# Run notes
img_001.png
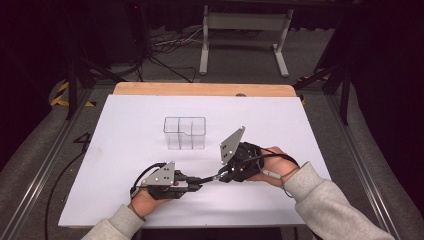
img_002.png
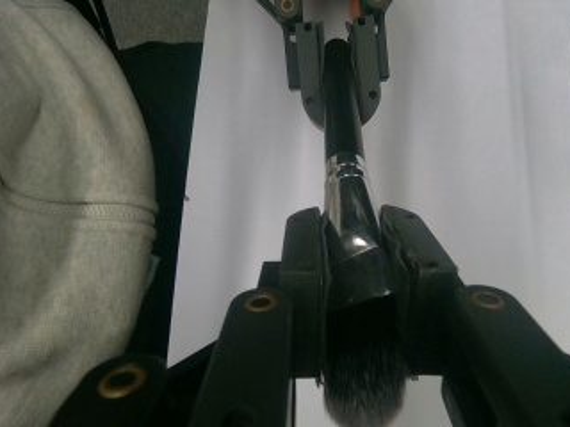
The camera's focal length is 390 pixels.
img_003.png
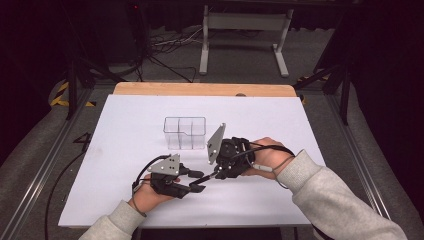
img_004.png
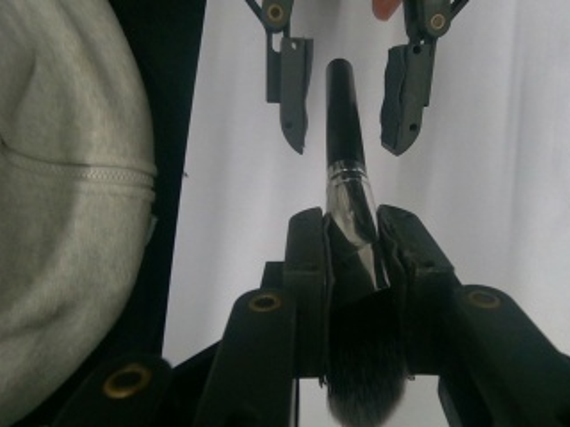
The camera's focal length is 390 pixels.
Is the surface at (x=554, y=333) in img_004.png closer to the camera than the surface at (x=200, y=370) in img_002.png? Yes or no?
No

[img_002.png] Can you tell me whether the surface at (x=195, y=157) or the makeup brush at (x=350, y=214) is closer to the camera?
makeup brush at (x=350, y=214)

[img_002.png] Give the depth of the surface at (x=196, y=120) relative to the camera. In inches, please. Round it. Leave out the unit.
10

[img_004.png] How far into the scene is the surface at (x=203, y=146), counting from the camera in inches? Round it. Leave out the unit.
10

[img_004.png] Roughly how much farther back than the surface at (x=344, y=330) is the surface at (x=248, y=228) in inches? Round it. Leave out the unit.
7

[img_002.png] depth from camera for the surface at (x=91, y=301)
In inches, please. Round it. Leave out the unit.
10

